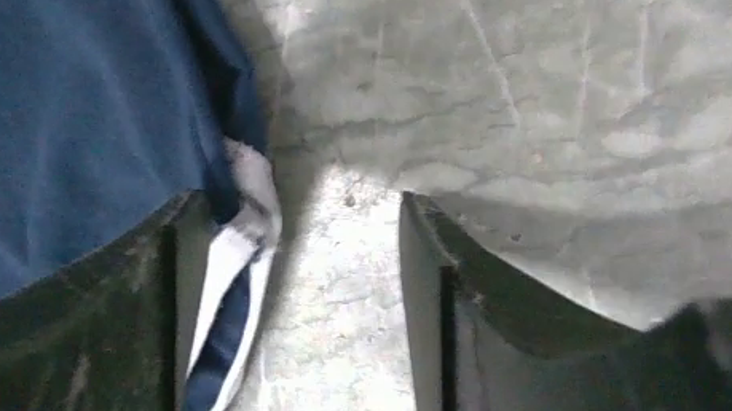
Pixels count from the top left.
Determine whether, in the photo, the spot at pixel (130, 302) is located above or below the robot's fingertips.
below
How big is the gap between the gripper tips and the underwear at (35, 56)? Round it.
~0.08 m
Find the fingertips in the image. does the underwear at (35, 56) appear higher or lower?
higher
